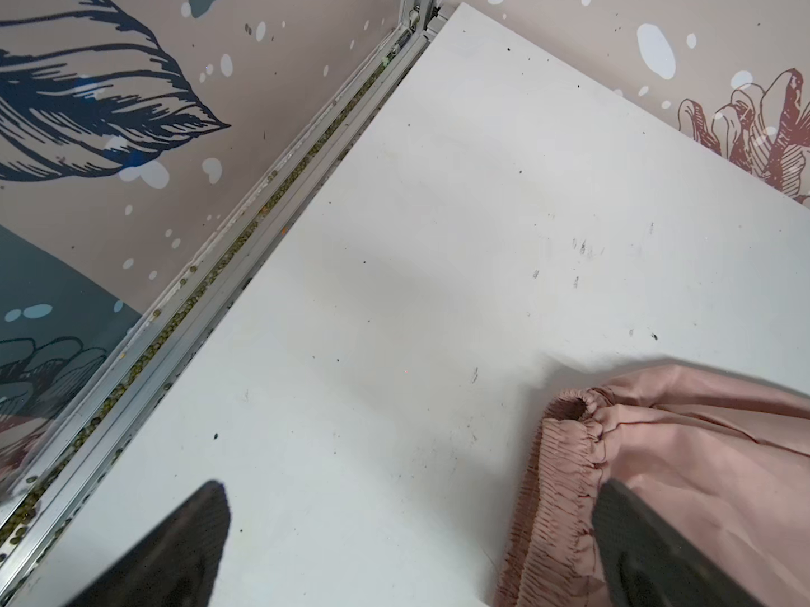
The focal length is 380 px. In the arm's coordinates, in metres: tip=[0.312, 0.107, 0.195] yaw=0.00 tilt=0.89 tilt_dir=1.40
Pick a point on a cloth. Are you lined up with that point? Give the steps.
Cloth: at (809, 499)
Where the gripper would land if lowered straight down: (352, 474)
Error right in the picture ~ 0.327 m
Error up in the picture ~ -0.021 m
Picture right, in the arm's axes = (cos(yaw), sin(yaw)) = (cos(0.00), sin(0.00)) = (1.000, 0.000)
Picture up, in the arm's axes = (-sin(yaw), cos(yaw)) = (0.000, 1.000)
Move = error right * picture right + error up * picture up = 0.327 * (1.000, 0.000) + (-0.021) * (0.000, 1.000) = (0.327, -0.021) m
New position = tip + move = (0.312, 0.107) + (0.327, -0.021) = (0.639, 0.086) m
Length of the move = sqrt(0.327**2 + (-0.021)**2) = 0.328 m
Lined up (within 0.02 m)? 0.328 >= 0.02, so no
